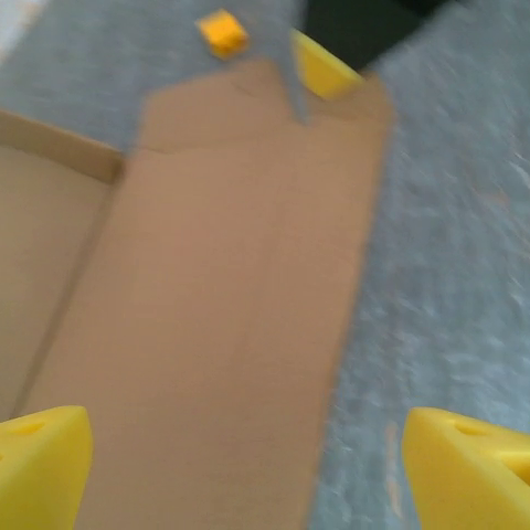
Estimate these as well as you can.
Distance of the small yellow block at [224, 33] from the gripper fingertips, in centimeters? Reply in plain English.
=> Straight-line range from the fingertips to the small yellow block at [224, 33]: 41.9 centimeters.
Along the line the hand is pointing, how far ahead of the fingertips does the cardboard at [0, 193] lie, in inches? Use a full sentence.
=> Counting only the direction the gripper points, the cardboard at [0, 193] is ahead of the jaw tips by 11.0 inches.
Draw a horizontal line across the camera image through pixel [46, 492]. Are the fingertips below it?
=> No.
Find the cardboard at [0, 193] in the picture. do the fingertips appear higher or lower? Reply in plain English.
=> In the picture, the fingertips appear lower than the cardboard at [0, 193].
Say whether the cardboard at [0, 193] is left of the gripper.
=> yes
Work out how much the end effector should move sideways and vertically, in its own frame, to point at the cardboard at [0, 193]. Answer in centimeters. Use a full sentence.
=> In the gripper frame, pointing the fingers straight at the cardboard at [0, 193] calls for a shift of 20.6 centimeters to the left and 3.1 centimeters down.
